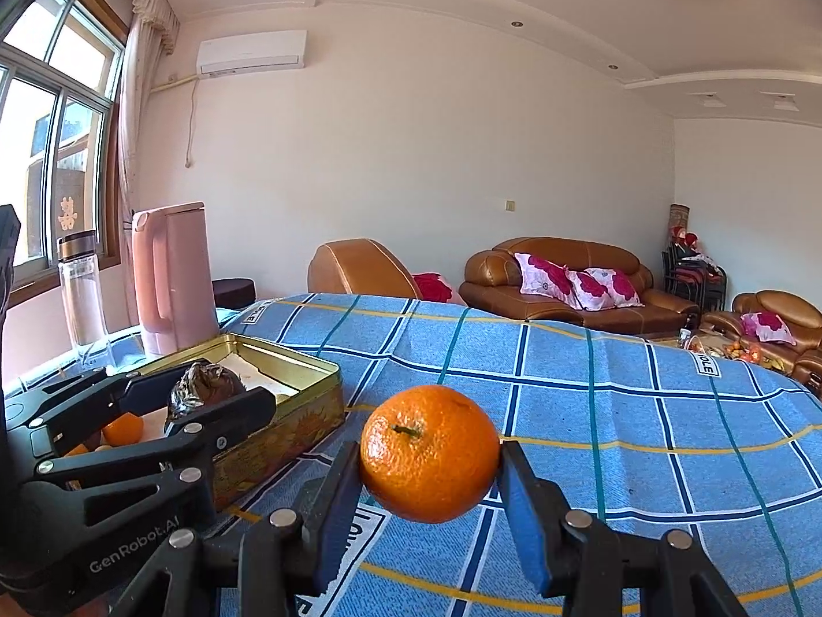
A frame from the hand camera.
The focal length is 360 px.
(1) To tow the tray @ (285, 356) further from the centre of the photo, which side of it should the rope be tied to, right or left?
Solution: Left.
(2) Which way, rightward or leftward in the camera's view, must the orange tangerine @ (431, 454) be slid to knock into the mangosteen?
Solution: Leftward.
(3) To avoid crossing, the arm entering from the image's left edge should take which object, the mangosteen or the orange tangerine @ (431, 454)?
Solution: The mangosteen.
